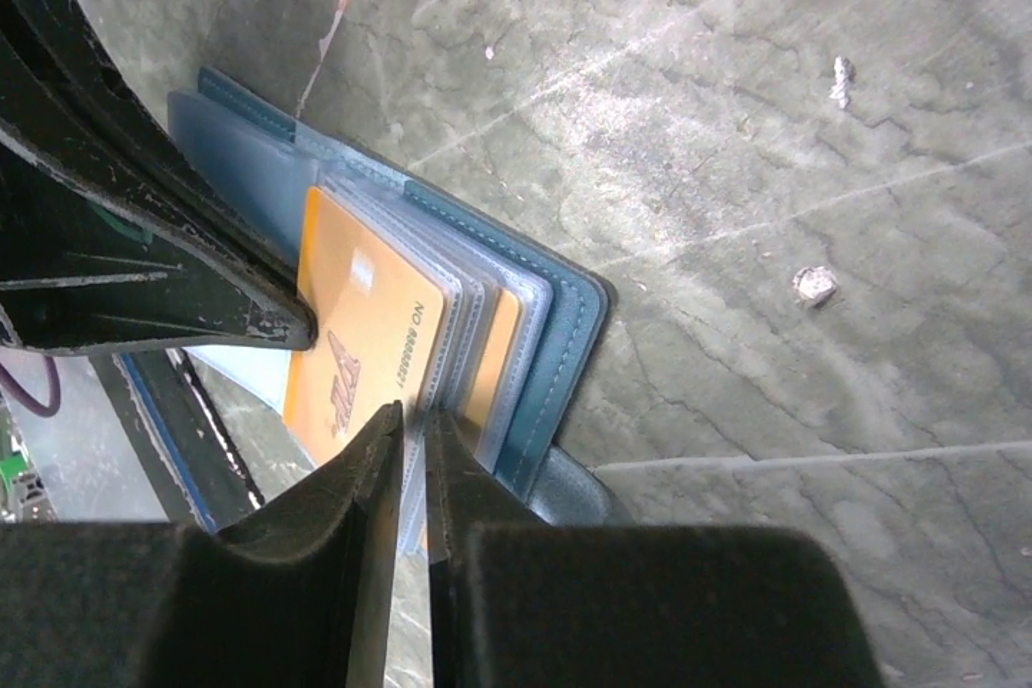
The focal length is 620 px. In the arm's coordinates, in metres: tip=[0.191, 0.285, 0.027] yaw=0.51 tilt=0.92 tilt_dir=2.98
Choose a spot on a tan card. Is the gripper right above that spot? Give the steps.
Tan card: pixel (376, 300)
Spot straight below the gripper: (458, 398)
Gap right in the image ~ -0.014 m
Gap up in the image ~ 0.025 m
Image right, in the arm's axes = (cos(yaw), sin(yaw)) = (cos(0.51), sin(0.51)) = (0.873, 0.488)
Image up, in the arm's axes = (-sin(yaw), cos(yaw)) = (-0.488, 0.873)
Move = gap right * image right + gap up * image up = -0.014 * (0.873, 0.488) + 0.025 * (-0.488, 0.873) = (-0.024, 0.015) m
Target = tip + move = (0.191, 0.285) + (-0.024, 0.015) = (0.167, 0.300) m
Length of the move = sqrt((-0.024)**2 + 0.015**2) = 0.028 m
Lined up (within 0.02 m)? 0.028 >= 0.02, so no
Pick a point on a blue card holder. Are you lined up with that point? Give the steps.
Blue card holder: pixel (252, 149)
Spot straight below the gripper: (458, 398)
Gap right in the image ~ -0.077 m
Gap up in the image ~ 0.058 m
Image right, in the arm's axes = (cos(yaw), sin(yaw)) = (cos(0.51), sin(0.51)) = (0.873, 0.488)
Image up, in the arm's axes = (-sin(yaw), cos(yaw)) = (-0.488, 0.873)
Move = gap right * image right + gap up * image up = -0.077 * (0.873, 0.488) + 0.058 * (-0.488, 0.873) = (-0.096, 0.013) m
Target = tip + move = (0.191, 0.285) + (-0.096, 0.013) = (0.095, 0.298) m
Length of the move = sqrt((-0.096)**2 + 0.013**2) = 0.097 m
Lined up (within 0.02 m)? 0.097 >= 0.02, so no
